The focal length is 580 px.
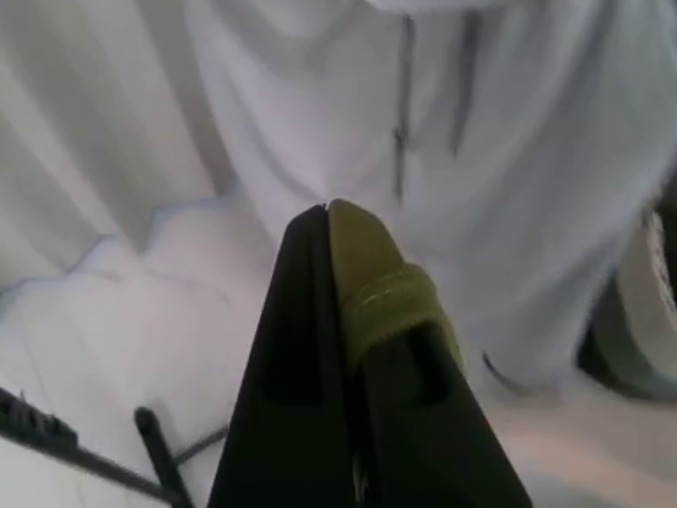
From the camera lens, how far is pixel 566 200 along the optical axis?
0.483 m

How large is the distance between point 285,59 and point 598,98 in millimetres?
266

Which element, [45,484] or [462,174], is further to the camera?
[45,484]

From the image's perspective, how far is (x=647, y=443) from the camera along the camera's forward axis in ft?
3.656

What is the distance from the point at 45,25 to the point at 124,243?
21.45 inches

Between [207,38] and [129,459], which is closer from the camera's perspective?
[207,38]

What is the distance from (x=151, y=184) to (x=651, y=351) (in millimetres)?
1042

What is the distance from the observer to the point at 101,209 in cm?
119.9

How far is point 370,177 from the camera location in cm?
59.5

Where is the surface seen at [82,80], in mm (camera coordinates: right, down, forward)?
(-474, -320, 1014)

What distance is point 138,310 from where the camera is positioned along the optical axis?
1.306 metres

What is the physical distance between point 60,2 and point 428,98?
72.6 centimetres

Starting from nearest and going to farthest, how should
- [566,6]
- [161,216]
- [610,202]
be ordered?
[566,6] < [610,202] < [161,216]

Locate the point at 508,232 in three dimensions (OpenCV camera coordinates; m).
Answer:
(0.160, -0.020, 0.566)

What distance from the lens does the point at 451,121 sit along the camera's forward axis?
476mm

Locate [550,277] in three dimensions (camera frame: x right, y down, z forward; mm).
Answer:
(206, 23, 587)

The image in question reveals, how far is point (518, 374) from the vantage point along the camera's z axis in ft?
2.777

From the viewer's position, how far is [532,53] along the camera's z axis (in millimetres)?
394

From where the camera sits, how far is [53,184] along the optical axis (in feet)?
3.867

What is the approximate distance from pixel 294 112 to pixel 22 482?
1.017 meters

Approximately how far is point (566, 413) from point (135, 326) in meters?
0.921

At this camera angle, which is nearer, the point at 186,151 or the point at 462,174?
the point at 462,174

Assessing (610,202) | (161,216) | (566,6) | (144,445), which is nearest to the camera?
(566,6)
